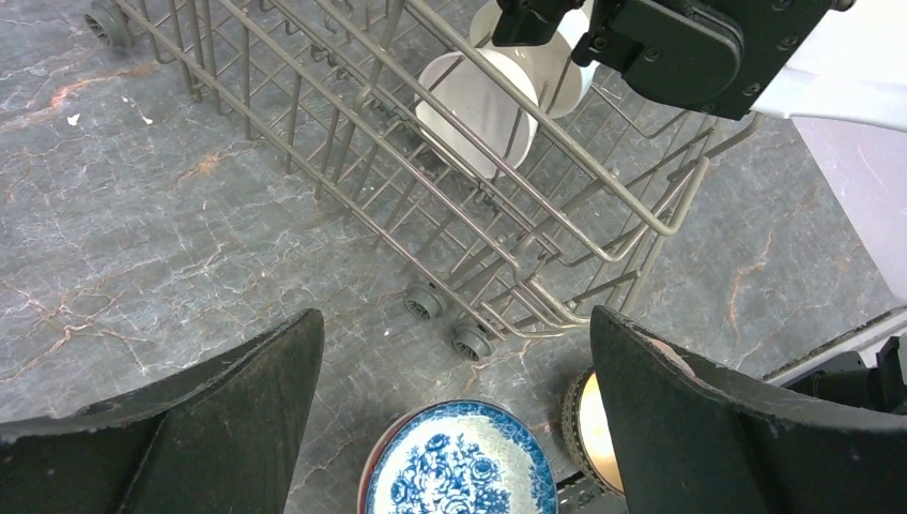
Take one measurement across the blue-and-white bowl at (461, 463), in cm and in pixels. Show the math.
True size: about 10.2 cm
Edge pixels: (381, 457), (543, 457)
Size in pixels = 543 - 381 = 162 px
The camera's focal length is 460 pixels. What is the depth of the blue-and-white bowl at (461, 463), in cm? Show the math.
Distance = focal length * true size / size in pixels = 460 * 10.2 / 162 = 29.0 cm
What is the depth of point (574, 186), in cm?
50.9
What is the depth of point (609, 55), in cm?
18.5
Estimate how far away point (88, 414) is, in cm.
7.2
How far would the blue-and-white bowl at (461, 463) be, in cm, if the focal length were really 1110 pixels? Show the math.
Distance = focal length * true size / size in pixels = 1110 * 10.2 / 162 = 69.9 cm
